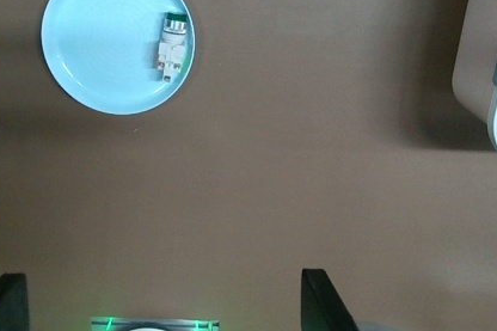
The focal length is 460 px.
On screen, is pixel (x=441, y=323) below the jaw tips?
yes
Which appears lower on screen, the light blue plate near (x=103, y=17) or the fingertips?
the fingertips
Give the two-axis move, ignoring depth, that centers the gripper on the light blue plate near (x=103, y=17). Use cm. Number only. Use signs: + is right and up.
[-10.3, +13.5]
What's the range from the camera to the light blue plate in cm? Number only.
56.2
